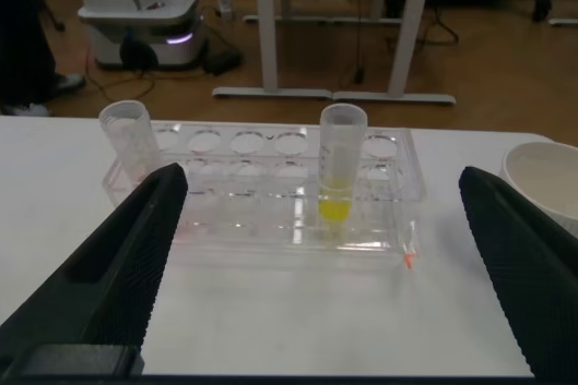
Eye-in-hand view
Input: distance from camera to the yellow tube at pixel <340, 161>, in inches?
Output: about 9.4 in
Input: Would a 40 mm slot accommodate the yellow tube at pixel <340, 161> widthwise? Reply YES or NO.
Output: YES
